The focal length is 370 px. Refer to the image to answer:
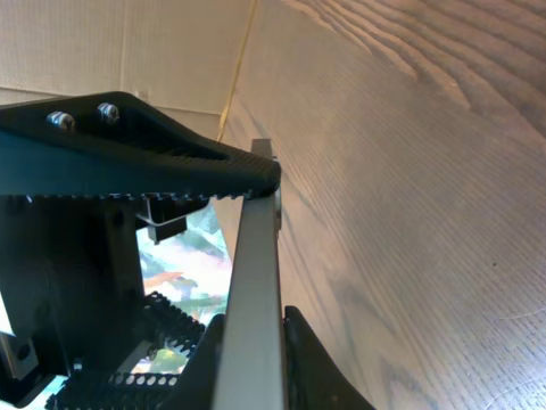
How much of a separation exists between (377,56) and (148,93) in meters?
0.49

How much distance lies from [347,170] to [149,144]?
305 millimetres

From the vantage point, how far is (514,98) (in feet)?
0.80

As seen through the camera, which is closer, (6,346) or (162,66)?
(6,346)

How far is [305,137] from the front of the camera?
0.48 meters

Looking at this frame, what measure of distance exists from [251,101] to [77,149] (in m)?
0.59

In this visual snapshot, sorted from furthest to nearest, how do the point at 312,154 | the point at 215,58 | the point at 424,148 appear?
1. the point at 215,58
2. the point at 312,154
3. the point at 424,148

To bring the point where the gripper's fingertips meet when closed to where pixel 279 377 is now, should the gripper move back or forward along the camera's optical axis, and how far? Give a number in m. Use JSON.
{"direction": "back", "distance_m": 0.029}

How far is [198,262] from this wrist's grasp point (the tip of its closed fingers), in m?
0.97

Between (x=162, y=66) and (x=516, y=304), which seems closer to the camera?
(x=516, y=304)

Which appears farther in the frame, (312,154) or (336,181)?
(312,154)

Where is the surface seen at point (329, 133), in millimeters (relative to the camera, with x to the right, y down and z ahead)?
(63, -81, 429)

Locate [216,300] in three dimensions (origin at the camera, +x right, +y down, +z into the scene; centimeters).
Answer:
(-18.0, 30.1, 116.1)

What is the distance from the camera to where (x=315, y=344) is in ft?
0.26

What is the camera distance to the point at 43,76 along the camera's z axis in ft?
2.06

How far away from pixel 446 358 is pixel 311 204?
0.741 feet

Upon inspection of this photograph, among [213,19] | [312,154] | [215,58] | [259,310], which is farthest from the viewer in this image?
[215,58]

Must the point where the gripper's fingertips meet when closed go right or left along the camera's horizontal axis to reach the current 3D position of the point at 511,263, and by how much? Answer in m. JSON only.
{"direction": "right", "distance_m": 0.156}

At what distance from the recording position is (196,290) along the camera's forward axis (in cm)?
111.4

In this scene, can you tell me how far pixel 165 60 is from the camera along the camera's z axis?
0.68 meters

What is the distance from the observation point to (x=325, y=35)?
442 mm

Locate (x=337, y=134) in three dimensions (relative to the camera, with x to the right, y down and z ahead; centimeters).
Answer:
(7.0, -7.7, 41.5)

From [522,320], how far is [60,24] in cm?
72.3

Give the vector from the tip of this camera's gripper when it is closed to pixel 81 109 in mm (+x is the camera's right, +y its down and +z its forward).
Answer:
(-47, -62, 8)

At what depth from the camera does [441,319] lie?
284mm

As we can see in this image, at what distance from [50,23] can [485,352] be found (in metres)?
0.73

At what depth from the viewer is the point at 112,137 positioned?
113 millimetres
